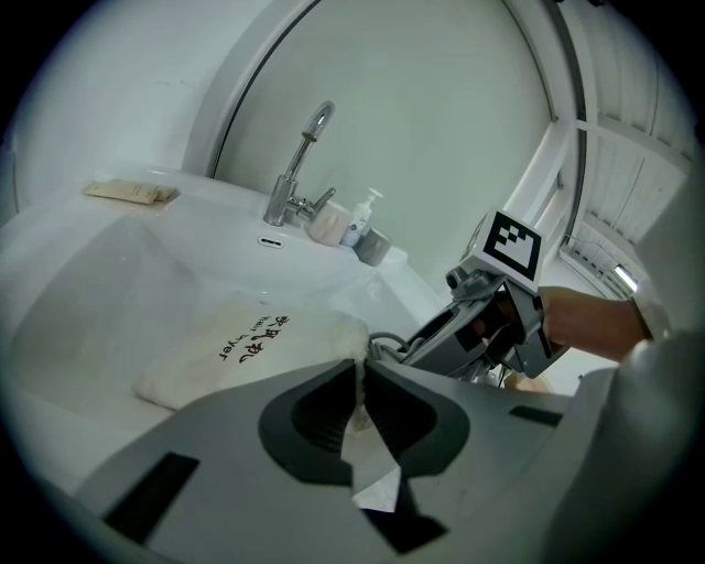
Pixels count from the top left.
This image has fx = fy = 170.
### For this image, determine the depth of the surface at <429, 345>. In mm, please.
127

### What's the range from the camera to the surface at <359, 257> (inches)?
18.6

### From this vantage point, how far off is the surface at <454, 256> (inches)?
41.7

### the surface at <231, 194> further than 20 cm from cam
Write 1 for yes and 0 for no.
1

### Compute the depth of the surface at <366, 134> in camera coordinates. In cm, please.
45.1

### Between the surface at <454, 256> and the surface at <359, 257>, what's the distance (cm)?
90.2

